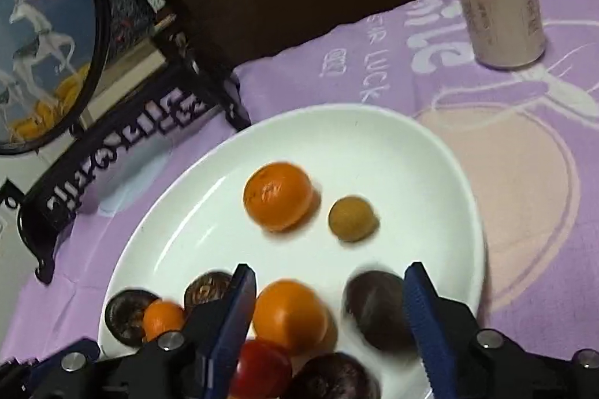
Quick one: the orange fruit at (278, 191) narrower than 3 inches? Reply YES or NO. YES
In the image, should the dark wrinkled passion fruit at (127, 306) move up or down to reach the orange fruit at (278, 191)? up
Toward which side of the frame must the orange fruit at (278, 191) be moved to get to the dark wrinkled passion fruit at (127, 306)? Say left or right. left
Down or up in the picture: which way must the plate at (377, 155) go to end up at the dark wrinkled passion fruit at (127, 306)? down
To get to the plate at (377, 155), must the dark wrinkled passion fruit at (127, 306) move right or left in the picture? right
